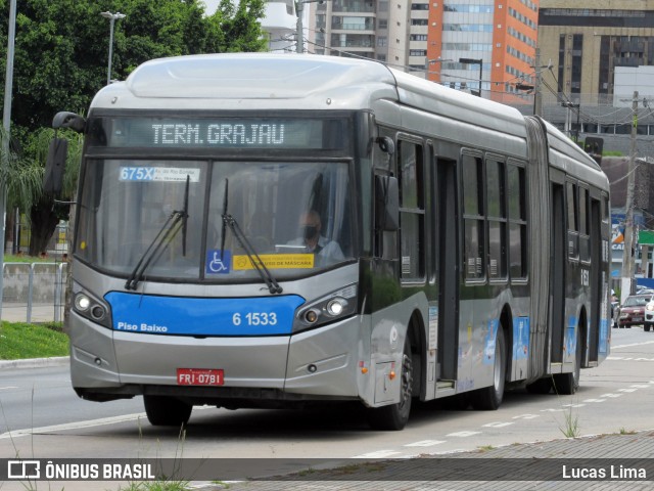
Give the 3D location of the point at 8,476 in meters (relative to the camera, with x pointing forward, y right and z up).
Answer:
(10.88, -2.01, -1.45)

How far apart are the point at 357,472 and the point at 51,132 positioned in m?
50.9

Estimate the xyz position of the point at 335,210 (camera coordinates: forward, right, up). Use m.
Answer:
(13.88, 0.07, 0.28)

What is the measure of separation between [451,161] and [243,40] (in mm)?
52915

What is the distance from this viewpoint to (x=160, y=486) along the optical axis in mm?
9508

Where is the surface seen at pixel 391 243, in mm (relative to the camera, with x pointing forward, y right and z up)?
(14695, 553, 13)

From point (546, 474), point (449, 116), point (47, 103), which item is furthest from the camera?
point (47, 103)

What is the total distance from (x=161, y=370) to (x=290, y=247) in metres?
1.42

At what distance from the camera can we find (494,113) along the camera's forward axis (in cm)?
1869

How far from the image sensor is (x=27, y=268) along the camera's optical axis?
148 feet

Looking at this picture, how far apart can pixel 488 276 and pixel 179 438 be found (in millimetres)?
5302

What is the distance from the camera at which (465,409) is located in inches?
757

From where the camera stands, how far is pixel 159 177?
1411 centimetres

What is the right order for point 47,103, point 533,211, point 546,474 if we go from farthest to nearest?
point 47,103, point 533,211, point 546,474

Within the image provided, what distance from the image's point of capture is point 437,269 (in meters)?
16.3

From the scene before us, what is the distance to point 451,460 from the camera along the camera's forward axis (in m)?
11.7

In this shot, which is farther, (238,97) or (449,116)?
(449,116)

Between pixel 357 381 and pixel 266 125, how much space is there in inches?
87.4

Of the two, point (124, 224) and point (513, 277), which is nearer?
point (124, 224)

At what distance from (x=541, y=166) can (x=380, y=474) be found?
1032 centimetres

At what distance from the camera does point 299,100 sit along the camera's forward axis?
14.2 meters

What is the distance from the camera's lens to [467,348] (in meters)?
17.2
